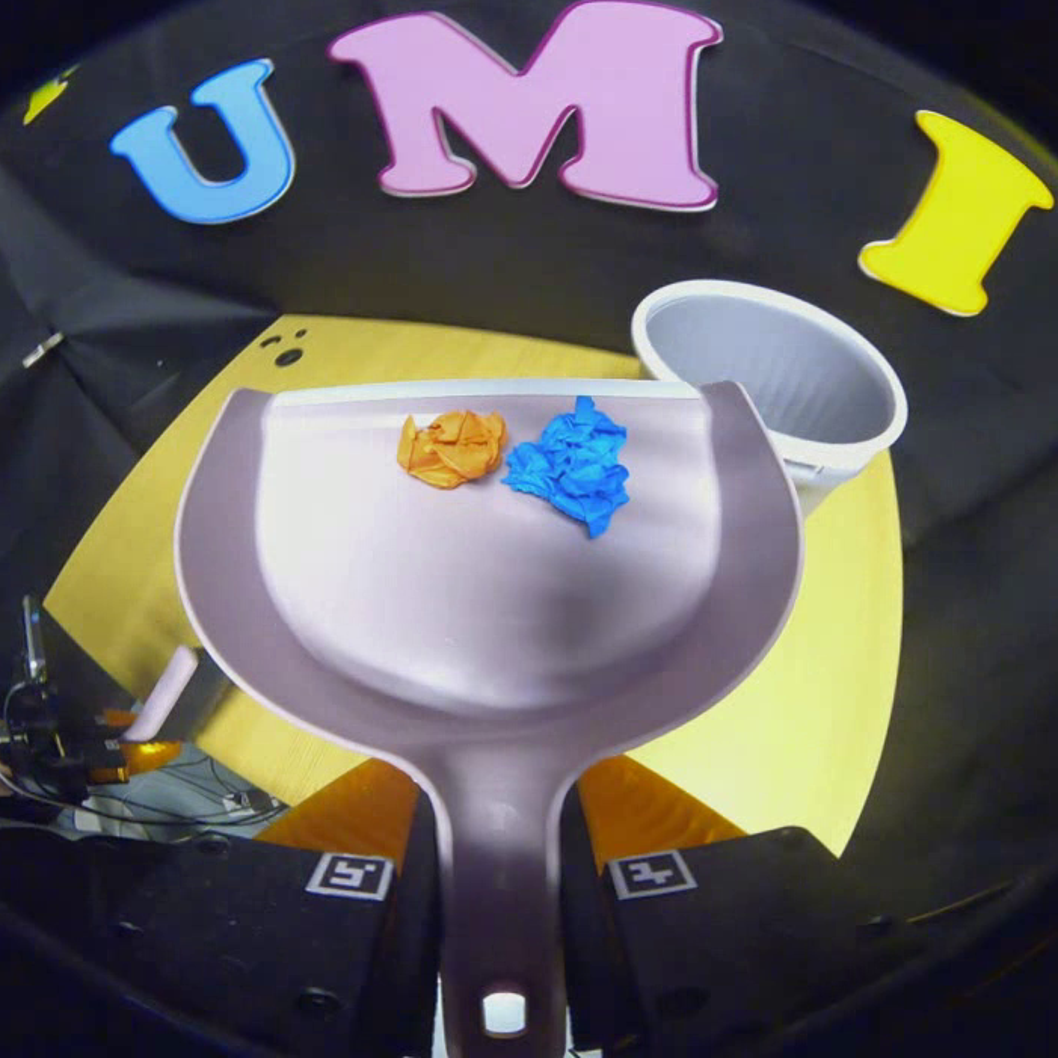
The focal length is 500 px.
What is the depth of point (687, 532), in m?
0.166
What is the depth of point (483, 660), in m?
0.156
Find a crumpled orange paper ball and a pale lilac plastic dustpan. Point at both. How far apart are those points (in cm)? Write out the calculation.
Crumpled orange paper ball: pixel (449, 449), depth ≈ 17.4 cm
Pale lilac plastic dustpan: pixel (495, 592), depth ≈ 16.6 cm
Gap across the image ≈ 6.0 cm
Depth gap = 17.4 − 16.6 = 0.8 cm
Total distance = √(gap across the image² + depth gap²) = √(6.0² + 0.8²) = 6.1 cm
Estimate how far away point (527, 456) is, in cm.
17.3
